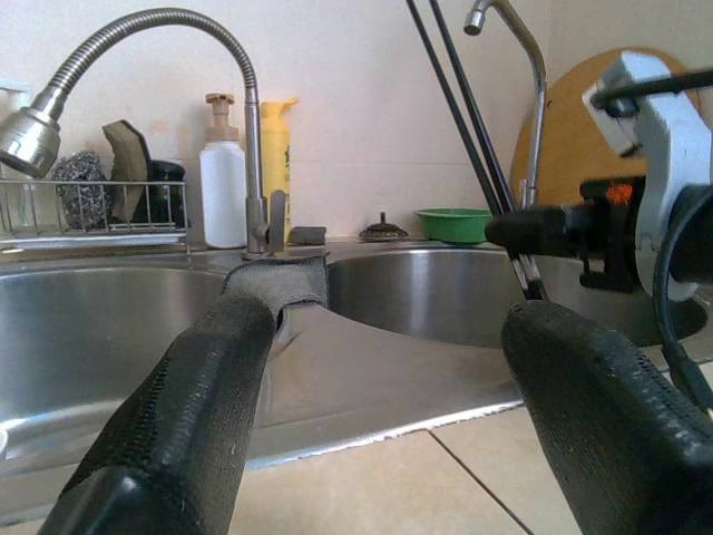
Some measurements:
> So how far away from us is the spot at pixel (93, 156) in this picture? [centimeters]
Around 50 centimeters
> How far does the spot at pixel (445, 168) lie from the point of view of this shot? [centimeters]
Around 75 centimeters
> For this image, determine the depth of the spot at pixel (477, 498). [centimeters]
Around 14 centimeters
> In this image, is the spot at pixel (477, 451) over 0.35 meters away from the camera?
No
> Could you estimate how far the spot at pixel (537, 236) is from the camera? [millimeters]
Around 259 millimeters
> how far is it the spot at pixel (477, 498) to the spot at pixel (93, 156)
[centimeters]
Around 53 centimeters
